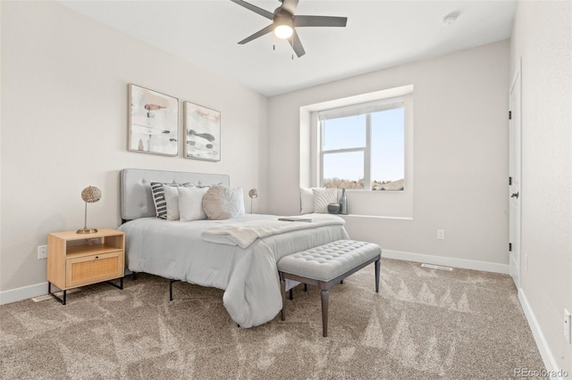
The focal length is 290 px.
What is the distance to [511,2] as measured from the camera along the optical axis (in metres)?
2.65

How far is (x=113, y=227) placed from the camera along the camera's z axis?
3074 millimetres

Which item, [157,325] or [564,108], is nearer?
[564,108]

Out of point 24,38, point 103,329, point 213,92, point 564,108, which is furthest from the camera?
point 213,92

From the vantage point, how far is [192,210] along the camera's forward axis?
305cm

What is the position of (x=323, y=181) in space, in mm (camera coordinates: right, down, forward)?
(687, -154, 5199)

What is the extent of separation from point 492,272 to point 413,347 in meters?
2.27

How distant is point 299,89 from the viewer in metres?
4.96

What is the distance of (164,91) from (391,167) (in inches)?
134

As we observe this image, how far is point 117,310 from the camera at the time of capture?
2232 millimetres

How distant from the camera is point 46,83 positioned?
8.57ft

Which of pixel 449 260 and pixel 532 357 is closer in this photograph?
pixel 532 357

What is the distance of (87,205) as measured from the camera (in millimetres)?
2883

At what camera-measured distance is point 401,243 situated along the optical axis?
3951 millimetres

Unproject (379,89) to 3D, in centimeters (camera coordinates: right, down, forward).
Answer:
(135, -145, 416)

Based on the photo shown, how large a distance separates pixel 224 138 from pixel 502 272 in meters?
4.00

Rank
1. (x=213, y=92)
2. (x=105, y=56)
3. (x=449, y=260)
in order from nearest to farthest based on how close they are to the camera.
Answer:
(x=105, y=56)
(x=449, y=260)
(x=213, y=92)

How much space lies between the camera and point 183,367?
4.92 ft

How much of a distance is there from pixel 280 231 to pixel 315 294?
0.76 metres

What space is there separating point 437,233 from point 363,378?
2787mm

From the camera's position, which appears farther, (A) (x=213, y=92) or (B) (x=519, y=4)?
(A) (x=213, y=92)

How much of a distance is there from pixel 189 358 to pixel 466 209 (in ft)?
11.2

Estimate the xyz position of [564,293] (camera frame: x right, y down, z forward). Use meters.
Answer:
(1.24, 0.46, 1.28)
